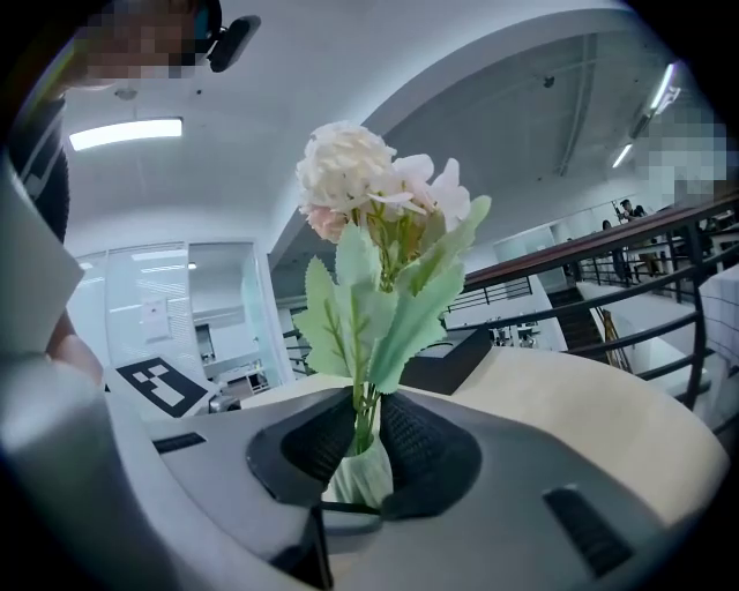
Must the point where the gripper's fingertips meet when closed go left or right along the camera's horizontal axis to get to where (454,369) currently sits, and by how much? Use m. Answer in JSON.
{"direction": "right", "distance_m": 0.174}

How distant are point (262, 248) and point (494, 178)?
468.6cm

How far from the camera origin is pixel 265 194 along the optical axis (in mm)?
2191

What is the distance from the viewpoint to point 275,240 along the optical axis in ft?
6.55

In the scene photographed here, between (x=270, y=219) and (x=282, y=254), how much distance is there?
0.51 metres

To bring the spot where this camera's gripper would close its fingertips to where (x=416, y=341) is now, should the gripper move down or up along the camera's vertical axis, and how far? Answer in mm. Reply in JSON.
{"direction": "up", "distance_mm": 30}

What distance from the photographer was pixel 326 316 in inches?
3.68

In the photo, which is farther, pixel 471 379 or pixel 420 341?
pixel 471 379

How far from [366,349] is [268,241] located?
103.63 inches

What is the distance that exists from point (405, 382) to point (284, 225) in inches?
78.57

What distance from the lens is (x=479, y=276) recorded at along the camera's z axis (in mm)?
642

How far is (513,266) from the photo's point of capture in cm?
54.8

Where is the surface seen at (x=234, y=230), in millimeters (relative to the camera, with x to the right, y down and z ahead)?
(-1773, -868, 1868)

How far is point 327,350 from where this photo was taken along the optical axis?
94 mm

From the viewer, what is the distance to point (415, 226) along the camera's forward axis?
3.92 inches

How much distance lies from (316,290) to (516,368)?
41.7cm

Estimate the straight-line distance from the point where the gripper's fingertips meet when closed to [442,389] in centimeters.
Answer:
28.4

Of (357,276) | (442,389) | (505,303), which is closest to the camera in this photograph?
(357,276)

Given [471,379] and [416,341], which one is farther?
[471,379]

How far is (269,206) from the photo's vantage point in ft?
6.83

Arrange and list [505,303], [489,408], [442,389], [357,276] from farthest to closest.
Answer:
1. [505,303]
2. [442,389]
3. [489,408]
4. [357,276]

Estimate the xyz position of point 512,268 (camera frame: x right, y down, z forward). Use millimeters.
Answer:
(536, -106, 549)

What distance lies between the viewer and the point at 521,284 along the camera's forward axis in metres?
3.80

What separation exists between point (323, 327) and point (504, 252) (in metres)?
5.94

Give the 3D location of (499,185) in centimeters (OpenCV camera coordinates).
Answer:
(303.4, -261.7, 312.8)

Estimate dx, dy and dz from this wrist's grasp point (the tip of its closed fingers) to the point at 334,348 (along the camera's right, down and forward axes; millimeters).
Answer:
(-13, -25, -14)

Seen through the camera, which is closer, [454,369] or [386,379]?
[386,379]
